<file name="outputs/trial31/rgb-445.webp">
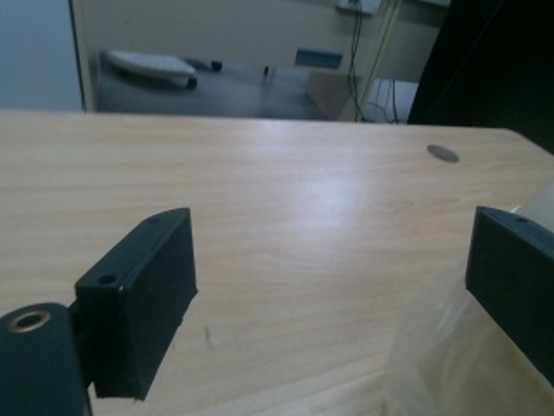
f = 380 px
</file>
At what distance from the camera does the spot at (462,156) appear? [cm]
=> 53.7
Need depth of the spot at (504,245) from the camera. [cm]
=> 8.4
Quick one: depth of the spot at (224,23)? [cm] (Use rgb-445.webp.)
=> 134.0
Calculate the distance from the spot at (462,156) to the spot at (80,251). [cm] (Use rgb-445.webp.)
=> 50.1
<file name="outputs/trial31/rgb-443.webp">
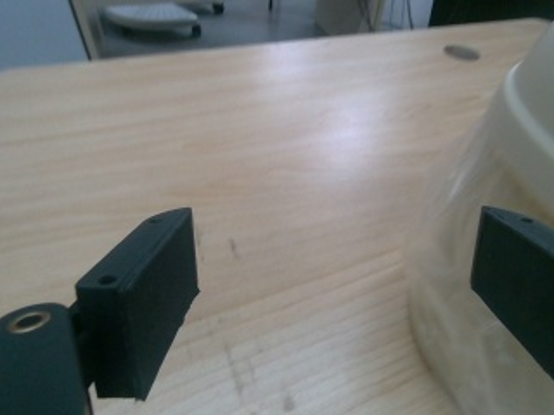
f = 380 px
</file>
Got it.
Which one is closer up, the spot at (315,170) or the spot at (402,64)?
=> spot at (315,170)
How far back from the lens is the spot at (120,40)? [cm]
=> 172.4
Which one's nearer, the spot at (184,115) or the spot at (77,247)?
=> spot at (77,247)
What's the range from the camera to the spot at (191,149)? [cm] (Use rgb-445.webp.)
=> 40.3
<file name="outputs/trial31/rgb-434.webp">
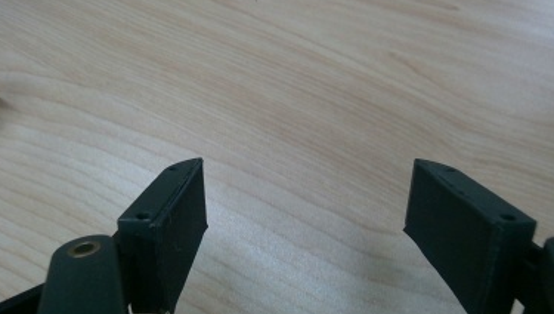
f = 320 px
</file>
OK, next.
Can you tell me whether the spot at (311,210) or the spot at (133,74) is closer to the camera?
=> spot at (311,210)
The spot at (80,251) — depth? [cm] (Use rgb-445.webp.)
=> 27.1
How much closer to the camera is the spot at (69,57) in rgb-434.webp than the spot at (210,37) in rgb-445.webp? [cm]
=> 117.9
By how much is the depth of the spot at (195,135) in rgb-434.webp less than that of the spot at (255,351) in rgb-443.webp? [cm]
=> 5.1
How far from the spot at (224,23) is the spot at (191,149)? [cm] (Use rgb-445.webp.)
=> 111.3
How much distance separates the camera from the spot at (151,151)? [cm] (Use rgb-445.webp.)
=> 38.6
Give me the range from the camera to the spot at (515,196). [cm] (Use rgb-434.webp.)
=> 13.8
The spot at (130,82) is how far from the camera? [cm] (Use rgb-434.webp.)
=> 16.8
